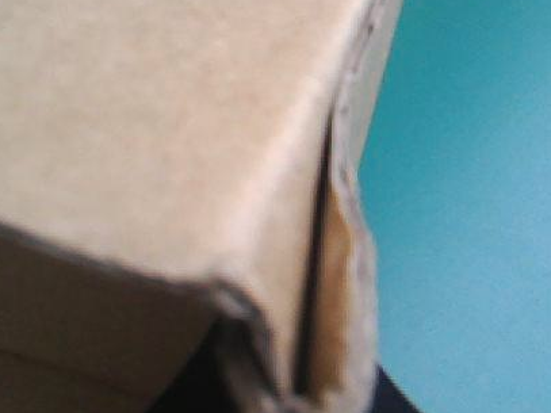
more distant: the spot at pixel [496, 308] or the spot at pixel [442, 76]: the spot at pixel [442, 76]
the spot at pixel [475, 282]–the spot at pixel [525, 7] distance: 18.0 centimeters
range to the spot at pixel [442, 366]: 25.9 centimeters
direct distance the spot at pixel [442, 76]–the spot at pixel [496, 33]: 4.7 centimeters
